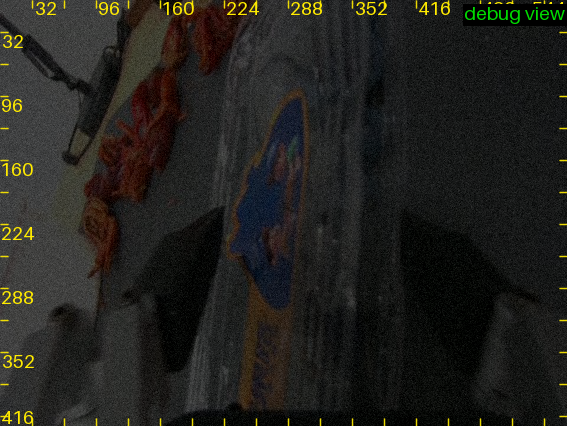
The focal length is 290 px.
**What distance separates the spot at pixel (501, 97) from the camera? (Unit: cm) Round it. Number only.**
11

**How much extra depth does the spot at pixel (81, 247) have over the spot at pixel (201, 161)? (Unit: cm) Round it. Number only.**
9

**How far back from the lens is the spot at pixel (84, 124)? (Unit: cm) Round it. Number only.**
55

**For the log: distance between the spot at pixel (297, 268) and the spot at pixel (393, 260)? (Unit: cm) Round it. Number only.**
4

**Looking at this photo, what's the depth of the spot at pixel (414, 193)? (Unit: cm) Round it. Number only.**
12

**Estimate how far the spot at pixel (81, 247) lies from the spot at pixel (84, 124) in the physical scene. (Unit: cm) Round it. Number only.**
31

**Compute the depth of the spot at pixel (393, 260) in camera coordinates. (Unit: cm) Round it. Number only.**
12

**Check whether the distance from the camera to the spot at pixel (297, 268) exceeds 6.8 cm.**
yes

